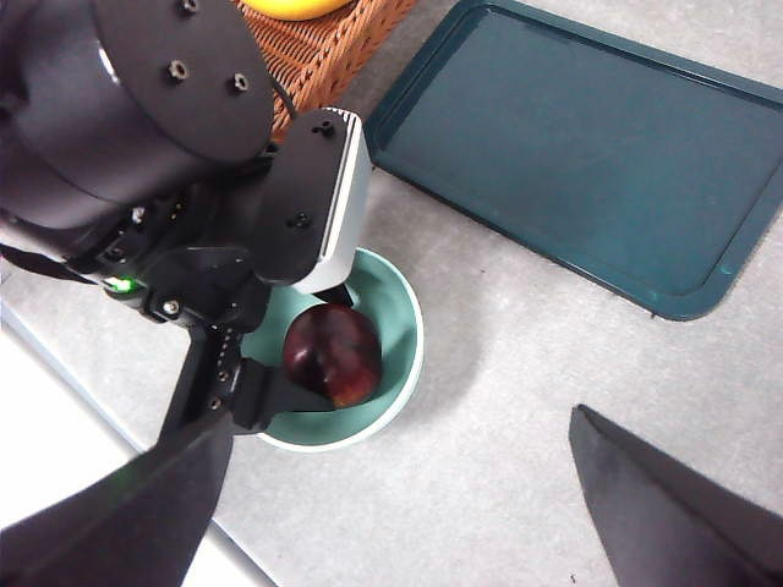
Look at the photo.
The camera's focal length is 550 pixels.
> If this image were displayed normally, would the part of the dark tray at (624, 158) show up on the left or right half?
right
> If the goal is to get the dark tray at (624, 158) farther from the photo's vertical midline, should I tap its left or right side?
left
